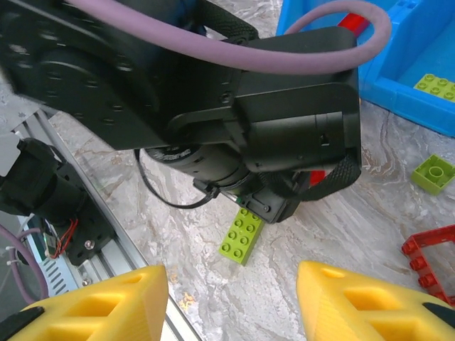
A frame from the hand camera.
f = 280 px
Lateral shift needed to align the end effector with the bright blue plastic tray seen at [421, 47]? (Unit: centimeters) 26.7 centimeters right.
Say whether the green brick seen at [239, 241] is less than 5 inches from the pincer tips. No.
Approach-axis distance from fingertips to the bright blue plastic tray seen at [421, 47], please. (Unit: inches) 13.7 inches.
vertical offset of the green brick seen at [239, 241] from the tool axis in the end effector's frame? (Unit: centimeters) 13.8 centimeters down.
